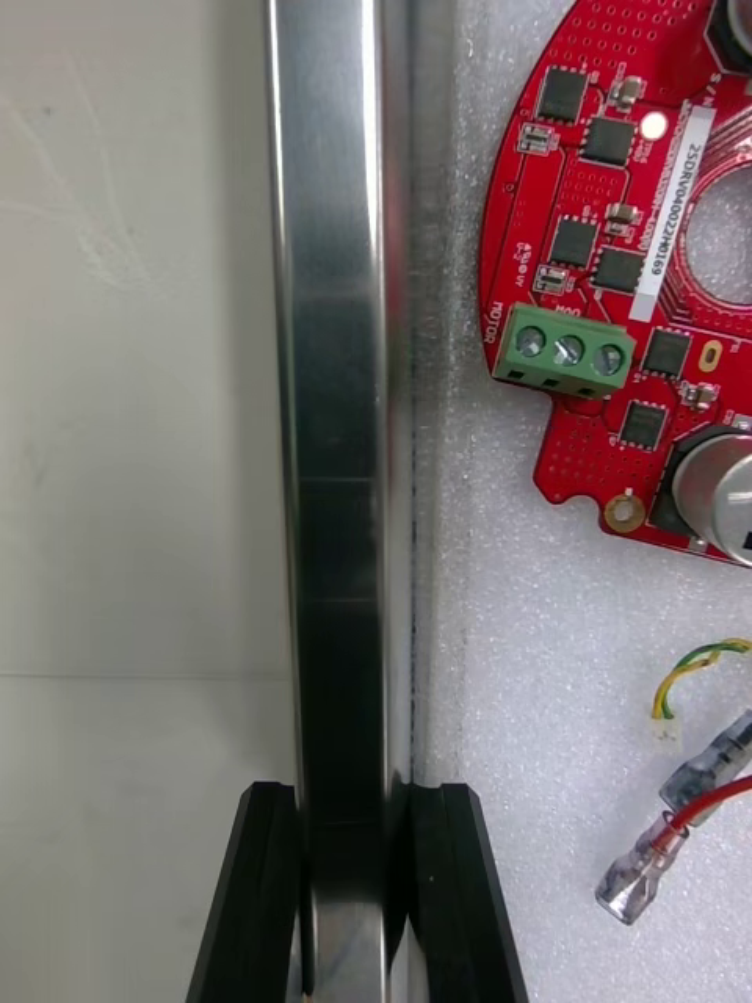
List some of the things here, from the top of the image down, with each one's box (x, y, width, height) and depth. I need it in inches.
1. red circuit board: [479, 0, 273, 559]; 3.1 in
2. white foam sheet: [417, 0, 335, 1003]; 4.1 in
3. yellow green wire: [652, 638, 100, 81]; 4.2 in
4. red wire connector: [595, 776, 157, 149]; 4.3 in

